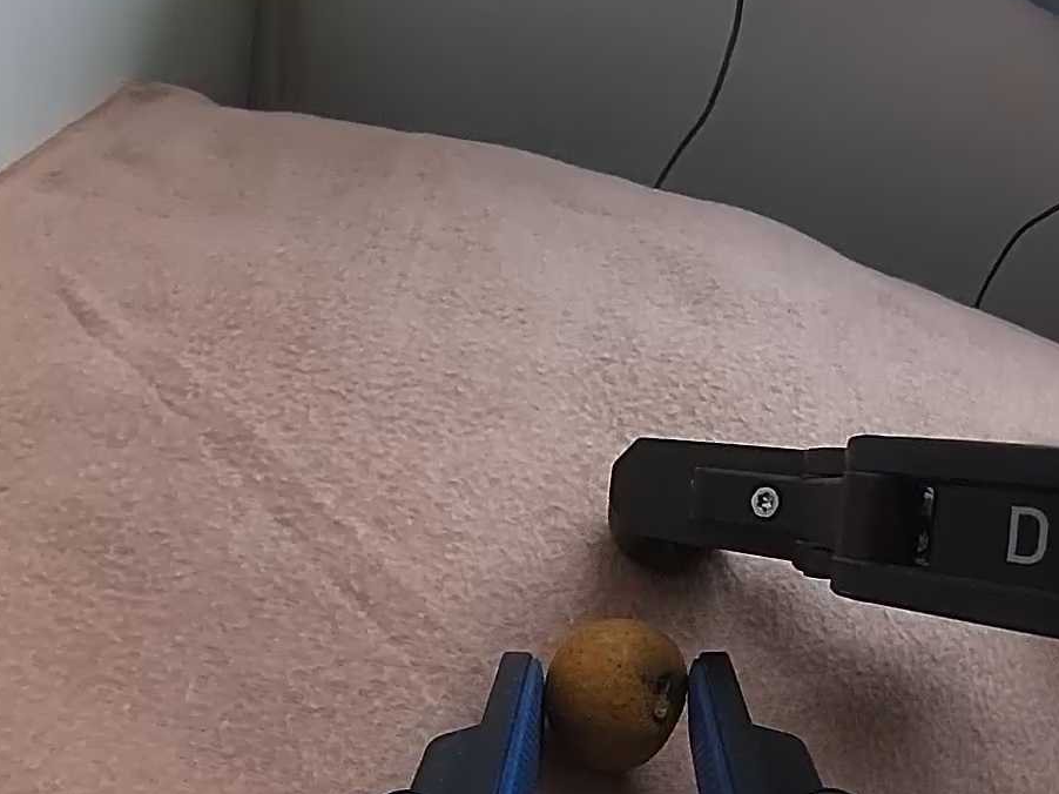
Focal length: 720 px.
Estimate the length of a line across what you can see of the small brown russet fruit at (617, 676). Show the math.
True span ≈ 2.7 cm
Endpoints: (606, 773), (624, 619)
Span in the image = sqrt((624 - 606)^2 + (773 - 619)^2) = 155 px
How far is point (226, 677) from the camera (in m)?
0.11
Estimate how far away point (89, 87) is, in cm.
20.0
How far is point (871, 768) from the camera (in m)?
0.14
